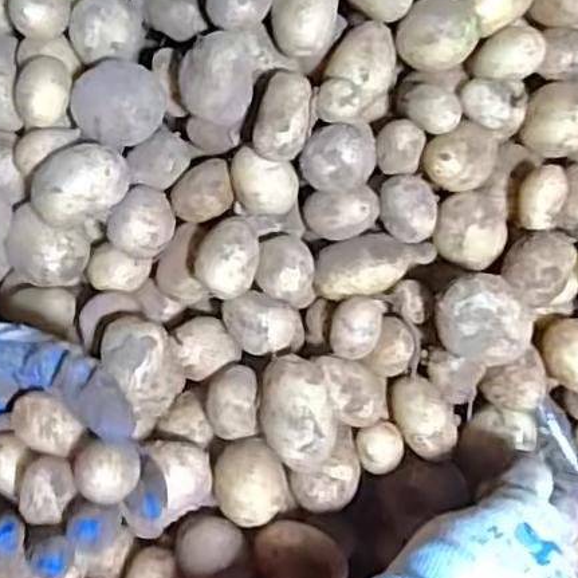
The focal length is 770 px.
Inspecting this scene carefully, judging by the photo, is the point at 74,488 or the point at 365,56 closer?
the point at 74,488

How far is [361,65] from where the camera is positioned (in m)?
0.469

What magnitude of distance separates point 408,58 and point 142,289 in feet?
0.746

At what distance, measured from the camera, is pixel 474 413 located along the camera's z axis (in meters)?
0.530

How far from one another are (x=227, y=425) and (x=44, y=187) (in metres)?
0.181

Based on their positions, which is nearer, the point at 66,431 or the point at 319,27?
the point at 66,431

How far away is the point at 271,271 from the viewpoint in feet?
1.551

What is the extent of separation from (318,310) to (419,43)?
6.99 inches

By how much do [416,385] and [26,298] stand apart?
25.3 cm

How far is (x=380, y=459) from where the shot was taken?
19.61 inches

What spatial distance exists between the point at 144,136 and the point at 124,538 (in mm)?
251

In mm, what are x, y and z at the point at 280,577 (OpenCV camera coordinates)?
(-6, 161, 457)

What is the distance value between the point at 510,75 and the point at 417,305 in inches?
6.32

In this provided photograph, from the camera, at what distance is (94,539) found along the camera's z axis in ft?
1.137

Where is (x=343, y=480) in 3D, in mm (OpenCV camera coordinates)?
(31, 113, 483)

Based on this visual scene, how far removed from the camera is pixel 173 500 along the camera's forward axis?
45.4 cm

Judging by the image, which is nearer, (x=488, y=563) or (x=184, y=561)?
(x=488, y=563)

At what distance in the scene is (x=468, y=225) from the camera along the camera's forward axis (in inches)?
19.14

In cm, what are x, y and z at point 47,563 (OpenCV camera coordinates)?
(-10.5, 11.8, 33.9)

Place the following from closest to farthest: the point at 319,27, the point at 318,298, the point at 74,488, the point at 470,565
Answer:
the point at 74,488, the point at 470,565, the point at 319,27, the point at 318,298

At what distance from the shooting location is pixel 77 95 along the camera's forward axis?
46.3 centimetres

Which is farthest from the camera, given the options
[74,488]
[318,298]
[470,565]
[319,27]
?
[318,298]

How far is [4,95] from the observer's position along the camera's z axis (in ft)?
1.567
